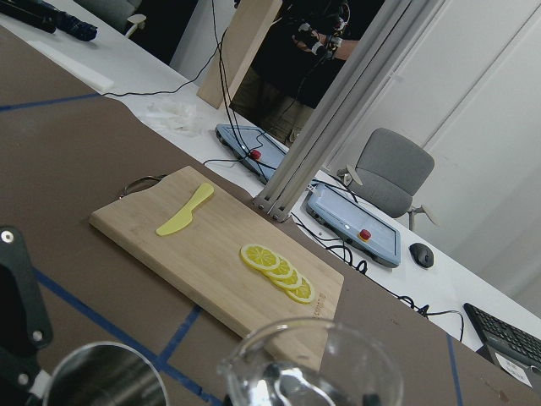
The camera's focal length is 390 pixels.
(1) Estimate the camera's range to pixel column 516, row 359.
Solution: 1016 mm
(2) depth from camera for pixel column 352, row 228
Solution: 1056 mm
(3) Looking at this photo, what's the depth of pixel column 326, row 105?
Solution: 614 mm
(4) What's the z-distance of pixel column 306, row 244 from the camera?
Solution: 700 mm
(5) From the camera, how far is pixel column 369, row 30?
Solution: 565 mm
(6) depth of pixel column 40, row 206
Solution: 457 mm
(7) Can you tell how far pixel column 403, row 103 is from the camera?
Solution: 2372 mm
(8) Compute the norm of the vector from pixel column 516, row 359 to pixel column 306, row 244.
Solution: 739 mm
